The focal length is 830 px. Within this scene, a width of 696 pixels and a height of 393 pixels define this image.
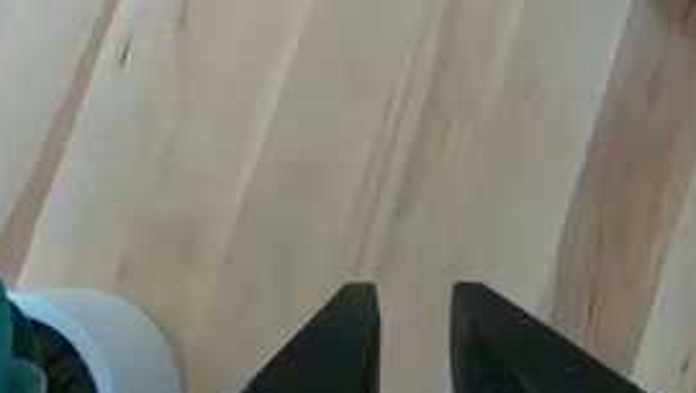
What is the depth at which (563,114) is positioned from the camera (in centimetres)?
36.1

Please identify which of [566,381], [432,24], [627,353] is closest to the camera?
[566,381]

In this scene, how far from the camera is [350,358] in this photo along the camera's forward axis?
0.081 metres

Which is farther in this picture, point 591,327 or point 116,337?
point 591,327

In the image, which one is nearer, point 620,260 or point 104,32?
point 620,260

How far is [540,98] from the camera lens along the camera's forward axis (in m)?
0.363

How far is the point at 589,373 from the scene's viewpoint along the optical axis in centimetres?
8.0

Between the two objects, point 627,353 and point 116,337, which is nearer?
point 116,337

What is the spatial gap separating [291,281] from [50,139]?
0.132 meters

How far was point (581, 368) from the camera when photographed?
0.263 ft

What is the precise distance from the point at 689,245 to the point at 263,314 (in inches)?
7.24

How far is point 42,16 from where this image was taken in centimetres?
39.2

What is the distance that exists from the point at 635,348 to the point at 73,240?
0.823 ft

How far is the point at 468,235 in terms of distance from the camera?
36.0 cm

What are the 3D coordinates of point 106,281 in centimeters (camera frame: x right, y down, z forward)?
(-10.9, 3.8, 37.5)

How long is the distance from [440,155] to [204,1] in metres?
0.131

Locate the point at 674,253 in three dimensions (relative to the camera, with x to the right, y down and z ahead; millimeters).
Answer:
(137, 24, 349)

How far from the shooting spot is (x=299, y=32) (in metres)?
0.378

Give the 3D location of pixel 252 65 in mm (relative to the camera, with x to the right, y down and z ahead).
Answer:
(-43, -60, 379)

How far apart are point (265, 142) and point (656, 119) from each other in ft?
0.559

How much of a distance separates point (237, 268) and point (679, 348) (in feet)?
0.624

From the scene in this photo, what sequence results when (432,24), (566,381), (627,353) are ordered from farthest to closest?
1. (432,24)
2. (627,353)
3. (566,381)

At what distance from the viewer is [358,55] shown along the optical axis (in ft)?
1.226
